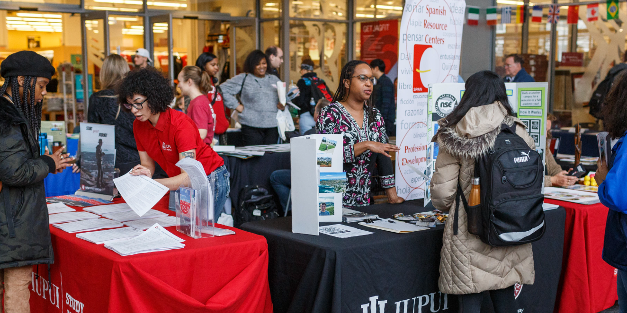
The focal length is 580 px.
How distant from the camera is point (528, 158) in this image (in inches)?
93.5

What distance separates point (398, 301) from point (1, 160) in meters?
1.78

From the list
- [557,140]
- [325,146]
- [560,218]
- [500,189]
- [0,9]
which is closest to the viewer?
[500,189]

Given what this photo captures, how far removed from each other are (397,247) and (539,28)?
848cm

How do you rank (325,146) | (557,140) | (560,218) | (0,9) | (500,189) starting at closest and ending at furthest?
1. (500,189)
2. (325,146)
3. (560,218)
4. (557,140)
5. (0,9)

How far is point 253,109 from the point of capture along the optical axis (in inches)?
234

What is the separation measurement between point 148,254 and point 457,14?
2.87 metres

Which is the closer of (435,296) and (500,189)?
(500,189)

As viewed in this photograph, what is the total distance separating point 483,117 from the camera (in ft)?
7.74

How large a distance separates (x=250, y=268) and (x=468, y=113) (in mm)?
1111

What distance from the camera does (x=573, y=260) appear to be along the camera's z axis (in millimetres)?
3293

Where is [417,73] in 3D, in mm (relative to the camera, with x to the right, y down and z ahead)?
(693, -555, 3832)

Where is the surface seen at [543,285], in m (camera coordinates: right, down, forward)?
(1.27, 0.71, 3.17)

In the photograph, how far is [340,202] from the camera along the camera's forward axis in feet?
9.16

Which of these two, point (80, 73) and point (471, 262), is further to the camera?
point (80, 73)

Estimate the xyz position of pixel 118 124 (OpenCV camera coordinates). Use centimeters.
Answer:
(-146, -24, 432)

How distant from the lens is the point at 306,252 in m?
2.47

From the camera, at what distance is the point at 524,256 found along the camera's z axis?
99.2 inches

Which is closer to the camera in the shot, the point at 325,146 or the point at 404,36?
the point at 325,146

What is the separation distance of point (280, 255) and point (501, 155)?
3.47 feet

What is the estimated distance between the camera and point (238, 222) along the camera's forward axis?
4.75 meters

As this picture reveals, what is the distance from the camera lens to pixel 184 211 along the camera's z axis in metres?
2.55

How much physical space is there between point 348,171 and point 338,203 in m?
0.44
